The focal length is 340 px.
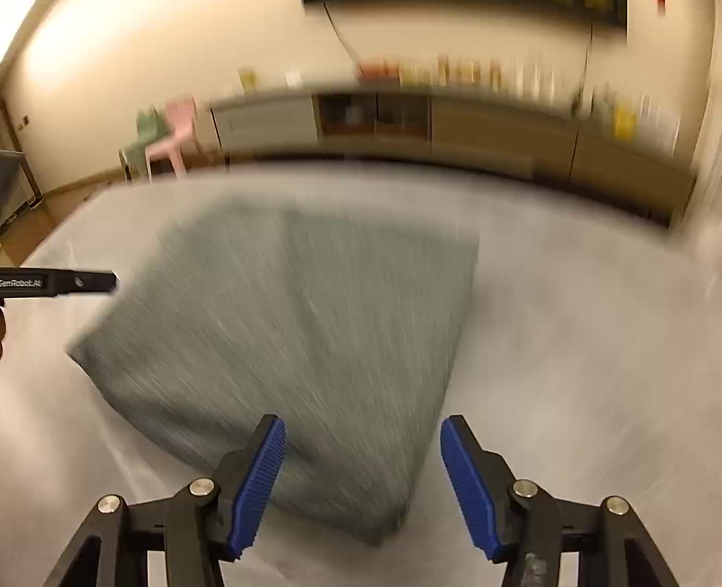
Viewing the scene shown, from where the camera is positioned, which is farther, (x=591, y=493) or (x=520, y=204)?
(x=520, y=204)

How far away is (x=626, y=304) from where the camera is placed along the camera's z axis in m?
0.258

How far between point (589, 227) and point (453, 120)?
113.9 cm

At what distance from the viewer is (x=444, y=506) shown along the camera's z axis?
160 mm

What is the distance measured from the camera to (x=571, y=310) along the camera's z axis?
25.8 cm

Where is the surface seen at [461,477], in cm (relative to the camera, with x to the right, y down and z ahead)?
(2.9, 5.2, 8.3)

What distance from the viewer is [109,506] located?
5.2cm

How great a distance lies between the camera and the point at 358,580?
0.431 feet

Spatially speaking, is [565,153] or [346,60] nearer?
[565,153]

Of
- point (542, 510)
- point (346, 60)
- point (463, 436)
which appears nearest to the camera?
point (542, 510)

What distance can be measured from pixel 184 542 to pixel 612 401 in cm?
26.9

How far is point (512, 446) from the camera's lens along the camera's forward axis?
18.1 centimetres

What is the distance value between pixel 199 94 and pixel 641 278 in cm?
256.0

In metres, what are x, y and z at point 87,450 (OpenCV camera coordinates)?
(-0.236, 0.125, 0.192)

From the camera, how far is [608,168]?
3.548ft

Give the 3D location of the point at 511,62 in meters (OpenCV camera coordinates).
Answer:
(0.707, -1.133, 1.212)

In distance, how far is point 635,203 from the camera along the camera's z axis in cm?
110.7

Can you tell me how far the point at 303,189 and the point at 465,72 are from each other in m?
1.423

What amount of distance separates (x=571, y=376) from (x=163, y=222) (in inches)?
22.20

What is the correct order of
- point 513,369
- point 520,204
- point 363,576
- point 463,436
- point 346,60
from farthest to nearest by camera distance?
point 346,60, point 520,204, point 513,369, point 363,576, point 463,436

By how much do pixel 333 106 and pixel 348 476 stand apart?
5.441 ft

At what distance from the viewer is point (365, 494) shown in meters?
0.139

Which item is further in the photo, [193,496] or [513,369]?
[513,369]
